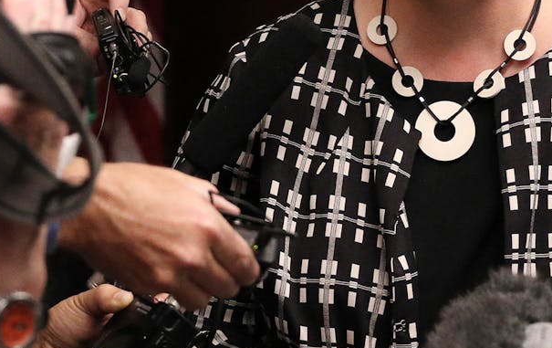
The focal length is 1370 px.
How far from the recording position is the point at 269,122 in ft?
6.42

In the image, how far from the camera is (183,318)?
1542 millimetres

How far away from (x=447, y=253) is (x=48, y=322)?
543 millimetres

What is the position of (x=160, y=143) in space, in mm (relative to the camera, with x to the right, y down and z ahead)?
(-337, -88, 4000)

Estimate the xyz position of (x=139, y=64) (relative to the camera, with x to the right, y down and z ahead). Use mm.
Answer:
(-160, -128, 1599)

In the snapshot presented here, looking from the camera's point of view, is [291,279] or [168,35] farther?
[168,35]

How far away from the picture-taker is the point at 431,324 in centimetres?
183

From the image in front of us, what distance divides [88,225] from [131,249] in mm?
62

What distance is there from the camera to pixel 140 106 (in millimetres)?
3938

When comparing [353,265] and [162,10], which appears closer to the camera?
[353,265]

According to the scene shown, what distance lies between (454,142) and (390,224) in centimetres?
16

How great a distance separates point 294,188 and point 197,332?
27cm

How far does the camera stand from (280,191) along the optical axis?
6.27 ft

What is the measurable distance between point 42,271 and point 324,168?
3.08 ft

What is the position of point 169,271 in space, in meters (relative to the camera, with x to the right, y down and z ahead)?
(-0.10, 0.09, 1.29)

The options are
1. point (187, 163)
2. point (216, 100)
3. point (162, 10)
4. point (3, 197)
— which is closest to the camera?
point (3, 197)

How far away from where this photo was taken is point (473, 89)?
193 cm

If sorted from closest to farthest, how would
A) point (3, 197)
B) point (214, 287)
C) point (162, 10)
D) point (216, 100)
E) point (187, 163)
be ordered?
1. point (3, 197)
2. point (214, 287)
3. point (187, 163)
4. point (216, 100)
5. point (162, 10)

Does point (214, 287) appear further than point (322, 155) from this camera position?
No

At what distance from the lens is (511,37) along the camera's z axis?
6.41 ft

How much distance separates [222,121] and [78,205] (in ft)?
2.29

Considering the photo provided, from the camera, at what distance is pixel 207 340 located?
1.85 metres

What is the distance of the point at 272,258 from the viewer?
4.43 feet
